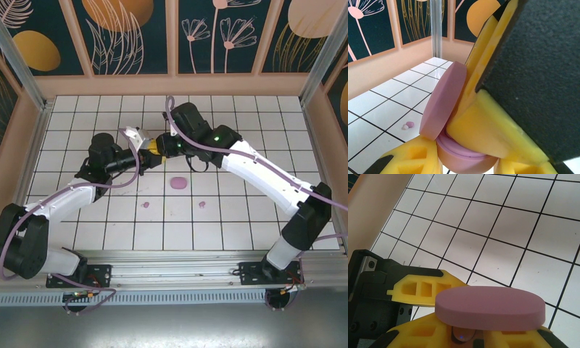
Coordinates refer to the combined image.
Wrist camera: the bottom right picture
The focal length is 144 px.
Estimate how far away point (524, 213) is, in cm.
36.8
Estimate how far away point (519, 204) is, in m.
0.379
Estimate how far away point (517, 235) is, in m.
0.358
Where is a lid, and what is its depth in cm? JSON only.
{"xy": [490, 307], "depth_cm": 6.8}
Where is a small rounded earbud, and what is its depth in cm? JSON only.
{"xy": [462, 335], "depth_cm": 7.5}
